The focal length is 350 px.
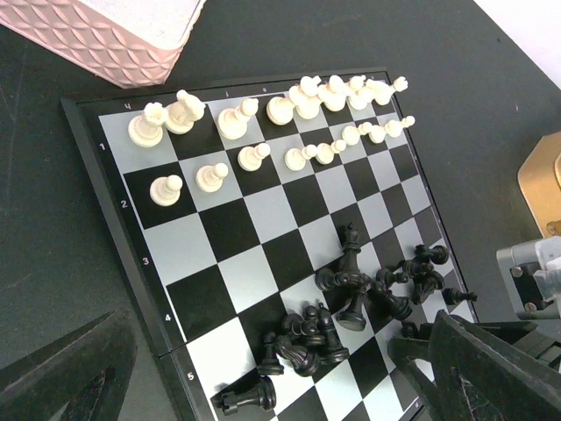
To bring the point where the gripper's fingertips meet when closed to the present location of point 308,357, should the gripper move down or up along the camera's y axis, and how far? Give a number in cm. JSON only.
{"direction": "down", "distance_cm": 5.2}

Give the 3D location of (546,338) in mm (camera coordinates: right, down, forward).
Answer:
(164, 78, 211)

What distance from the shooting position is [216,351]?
0.19 metres

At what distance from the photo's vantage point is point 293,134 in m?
0.25

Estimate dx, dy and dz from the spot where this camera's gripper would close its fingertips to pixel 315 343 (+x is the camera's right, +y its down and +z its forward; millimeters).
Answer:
(19, 46, 112)

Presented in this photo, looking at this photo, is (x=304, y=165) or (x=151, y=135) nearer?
(x=151, y=135)

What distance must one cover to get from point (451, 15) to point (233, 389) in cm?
54.1

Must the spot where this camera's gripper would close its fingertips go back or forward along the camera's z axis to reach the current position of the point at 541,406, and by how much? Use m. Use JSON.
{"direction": "back", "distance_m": 0.040}

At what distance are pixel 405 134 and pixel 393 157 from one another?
0.04 m

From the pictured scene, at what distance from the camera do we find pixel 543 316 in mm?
179

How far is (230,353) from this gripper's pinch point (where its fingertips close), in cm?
11.2

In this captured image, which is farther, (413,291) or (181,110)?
(413,291)

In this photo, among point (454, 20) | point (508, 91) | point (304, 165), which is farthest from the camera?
point (508, 91)

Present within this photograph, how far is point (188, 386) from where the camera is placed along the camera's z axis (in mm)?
177

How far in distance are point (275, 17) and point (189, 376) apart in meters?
0.28

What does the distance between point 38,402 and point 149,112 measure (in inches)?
5.35

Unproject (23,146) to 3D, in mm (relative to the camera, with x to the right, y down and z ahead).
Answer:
(-131, -34, 172)

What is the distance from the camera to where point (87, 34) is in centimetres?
17.0

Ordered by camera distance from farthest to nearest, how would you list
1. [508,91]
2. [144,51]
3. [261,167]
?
[508,91], [261,167], [144,51]

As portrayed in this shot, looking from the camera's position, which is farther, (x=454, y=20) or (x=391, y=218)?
(x=454, y=20)

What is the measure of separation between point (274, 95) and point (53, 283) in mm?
179

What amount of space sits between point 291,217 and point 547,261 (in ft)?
0.48

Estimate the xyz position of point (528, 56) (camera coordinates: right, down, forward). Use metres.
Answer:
(0.449, -0.285, 0.620)

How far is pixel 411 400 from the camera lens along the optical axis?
0.26m

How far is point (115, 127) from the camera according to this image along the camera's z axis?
182 millimetres

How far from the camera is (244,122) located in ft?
0.71

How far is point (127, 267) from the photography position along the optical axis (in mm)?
174
